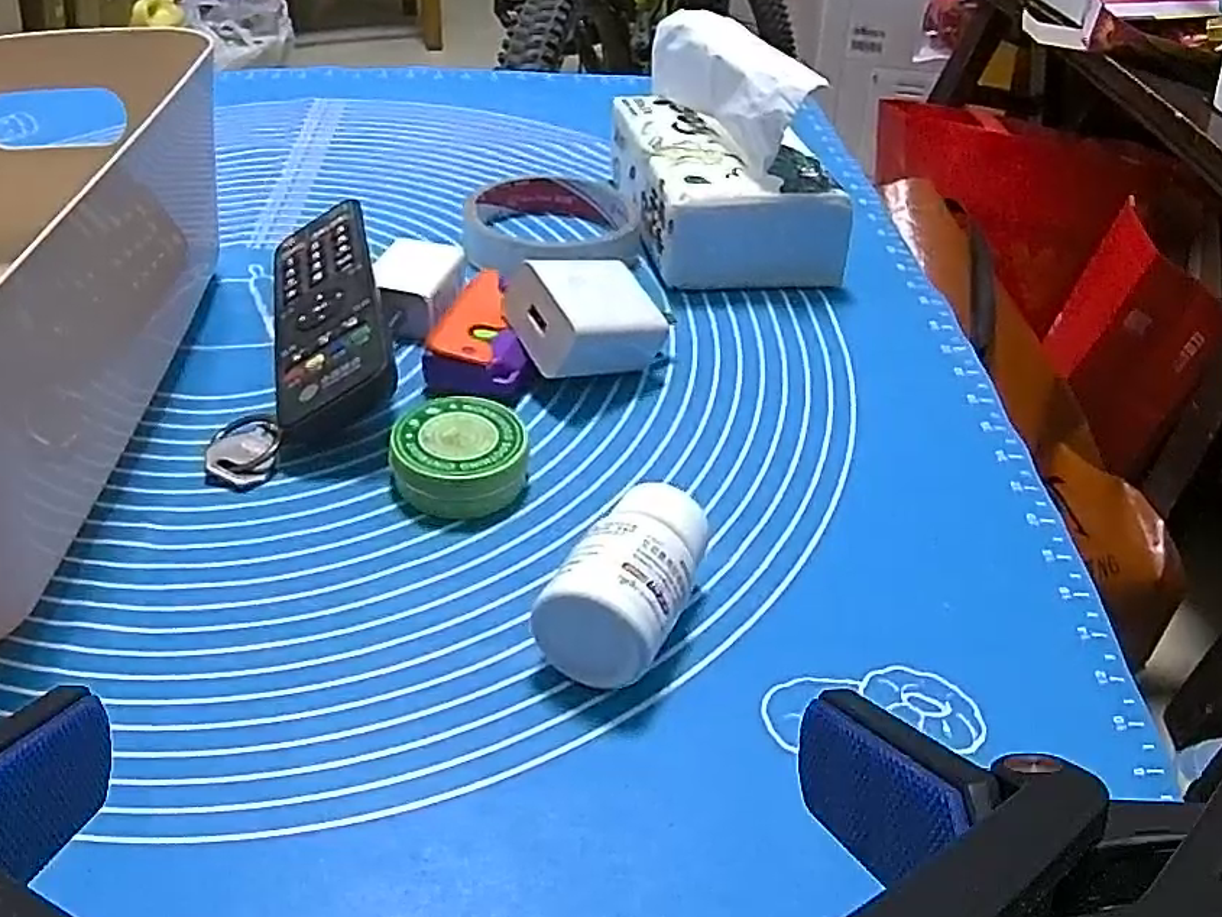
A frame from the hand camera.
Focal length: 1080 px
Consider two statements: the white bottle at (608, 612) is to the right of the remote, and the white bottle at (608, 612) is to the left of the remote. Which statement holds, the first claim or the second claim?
the first claim
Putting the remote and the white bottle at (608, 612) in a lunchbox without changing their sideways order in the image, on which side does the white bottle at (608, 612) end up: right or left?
right
